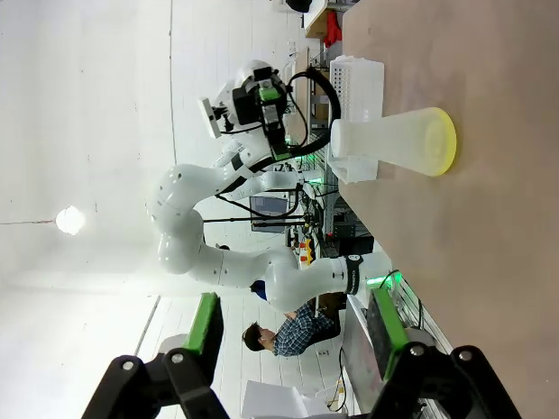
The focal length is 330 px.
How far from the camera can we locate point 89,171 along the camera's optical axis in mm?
3937

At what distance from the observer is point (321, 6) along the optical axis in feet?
3.827

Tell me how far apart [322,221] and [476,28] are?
1.801 m

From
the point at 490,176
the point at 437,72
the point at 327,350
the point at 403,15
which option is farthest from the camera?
the point at 327,350

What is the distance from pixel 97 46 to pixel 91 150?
142.1cm

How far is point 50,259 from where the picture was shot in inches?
148.43

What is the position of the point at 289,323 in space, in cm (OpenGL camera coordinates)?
(8.8, -98.5, -268.8)

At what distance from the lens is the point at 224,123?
1.895 ft

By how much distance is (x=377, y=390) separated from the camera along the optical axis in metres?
0.900

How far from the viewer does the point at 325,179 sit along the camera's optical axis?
1.931m

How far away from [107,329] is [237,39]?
3781 mm

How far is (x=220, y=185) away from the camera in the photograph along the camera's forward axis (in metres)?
0.743

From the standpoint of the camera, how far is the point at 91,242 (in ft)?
13.922

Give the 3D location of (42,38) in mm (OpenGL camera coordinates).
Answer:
(-3220, 2344, -3136)

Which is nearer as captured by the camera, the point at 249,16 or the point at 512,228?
the point at 512,228

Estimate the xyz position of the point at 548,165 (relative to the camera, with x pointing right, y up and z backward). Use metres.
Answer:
(0.266, 0.045, -0.241)

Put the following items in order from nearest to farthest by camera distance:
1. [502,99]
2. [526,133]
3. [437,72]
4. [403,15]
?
[526,133], [502,99], [437,72], [403,15]

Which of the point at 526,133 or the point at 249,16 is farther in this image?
the point at 249,16

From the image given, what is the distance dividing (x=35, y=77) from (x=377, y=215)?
4.729 m

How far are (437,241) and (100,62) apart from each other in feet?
14.650

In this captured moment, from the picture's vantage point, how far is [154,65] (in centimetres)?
372.1

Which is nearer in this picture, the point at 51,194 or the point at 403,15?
the point at 403,15

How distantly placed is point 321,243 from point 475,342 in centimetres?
178.9
